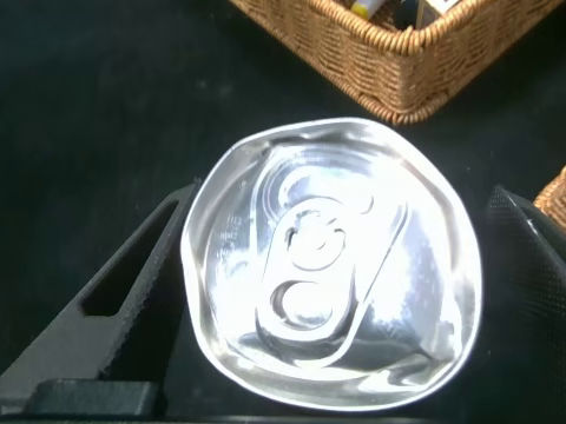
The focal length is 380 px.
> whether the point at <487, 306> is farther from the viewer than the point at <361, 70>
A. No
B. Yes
A.
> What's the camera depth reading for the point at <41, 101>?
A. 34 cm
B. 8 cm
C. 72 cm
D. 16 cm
A.
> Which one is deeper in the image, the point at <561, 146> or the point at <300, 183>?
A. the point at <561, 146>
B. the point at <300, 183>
A.
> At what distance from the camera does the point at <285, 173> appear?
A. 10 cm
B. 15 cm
A.
